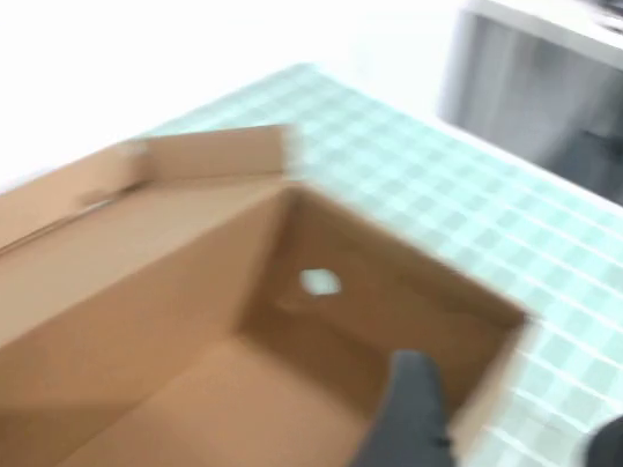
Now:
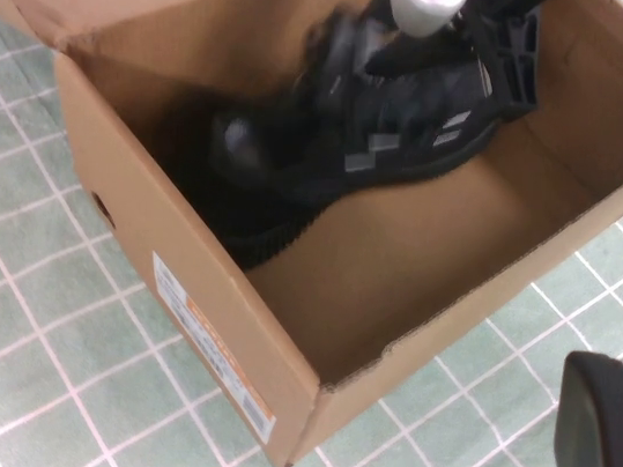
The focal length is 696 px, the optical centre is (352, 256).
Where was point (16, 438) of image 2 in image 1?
out of view
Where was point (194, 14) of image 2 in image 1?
[36, 336]
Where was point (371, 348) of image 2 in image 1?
out of view
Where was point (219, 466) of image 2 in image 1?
out of view
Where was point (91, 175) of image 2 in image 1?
out of view
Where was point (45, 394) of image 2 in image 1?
out of view
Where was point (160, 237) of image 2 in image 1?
out of view
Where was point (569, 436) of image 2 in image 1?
on the gripper
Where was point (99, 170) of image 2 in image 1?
out of view
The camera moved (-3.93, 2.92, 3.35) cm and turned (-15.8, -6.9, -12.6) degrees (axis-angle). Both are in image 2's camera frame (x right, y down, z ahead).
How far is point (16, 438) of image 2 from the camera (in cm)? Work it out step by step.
Same point in image 1: out of view, so can't triangulate
Depth by eye ≈ 36.2 cm
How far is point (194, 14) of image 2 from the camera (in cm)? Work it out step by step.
Same point in image 1: (36, 336)
Lens distortion: small
With the camera's turn undone = (36, 336) rotated by (15.8, 6.9, 12.6) degrees = (139, 84)
Parallax in y = 84 - 14 = 70 px
Pixels from centre = 84 - 256 = -172 px
Depth = (focal length · move down - pixels from centre · move ahead) / parallax = (696 · 2.92 - (-172) · 3.35) / 70 = (2032.32 - (-576.2)) / 70 = 2608.52 / 70 = 37.3 cm
